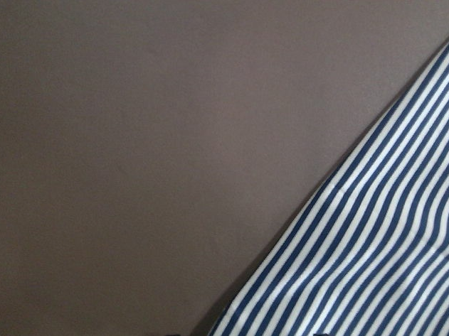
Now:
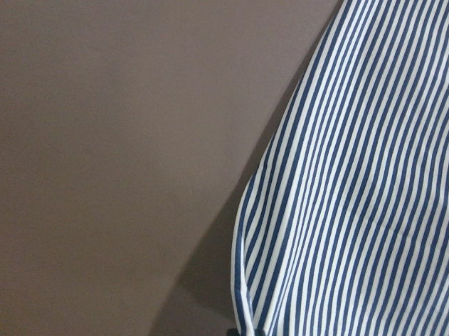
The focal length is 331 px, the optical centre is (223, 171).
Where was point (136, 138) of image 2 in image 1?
[180, 162]
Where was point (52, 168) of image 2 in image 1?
[76, 181]
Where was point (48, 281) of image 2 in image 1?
[45, 320]
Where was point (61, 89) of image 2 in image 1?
[104, 90]
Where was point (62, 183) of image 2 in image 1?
[85, 202]
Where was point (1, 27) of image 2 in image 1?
[50, 10]
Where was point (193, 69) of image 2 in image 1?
[261, 89]
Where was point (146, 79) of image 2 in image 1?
[203, 93]
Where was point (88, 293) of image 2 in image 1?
out of view
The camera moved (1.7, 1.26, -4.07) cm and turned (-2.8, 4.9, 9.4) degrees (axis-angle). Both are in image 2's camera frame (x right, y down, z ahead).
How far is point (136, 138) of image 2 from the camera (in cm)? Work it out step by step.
In image 1: (180, 162)
Lens distortion: small
Corrected for the turn = (180, 162) rotated by (2.8, -4.9, -9.4) degrees = (149, 155)
Shift in y = 155 - 138 = 17 px
Pixels from centre = 155 - 171 = -16 px
Depth = (focal length * move down - pixels from centre * move ahead) / shift = (331 * 1.26 - (-16) * (-4.07)) / 17 = (417.06 - 65.12) / 17 = 351.94 / 17 = 20.7 cm
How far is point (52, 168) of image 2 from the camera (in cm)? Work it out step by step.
In image 1: (76, 181)
Lens distortion: small
Corrected for the turn = (76, 181) rotated by (2.8, -4.9, -9.4) degrees = (44, 192)
Shift in y = 192 - 168 = 24 px
Pixels from centre = 192 - 171 = 21 px
Depth = (focal length * move down - pixels from centre * move ahead) / shift = (331 * 1.26 - 21 * (-4.07)) / 24 = (417.06 - (-85.47)) / 24 = 502.53 / 24 = 20.9 cm
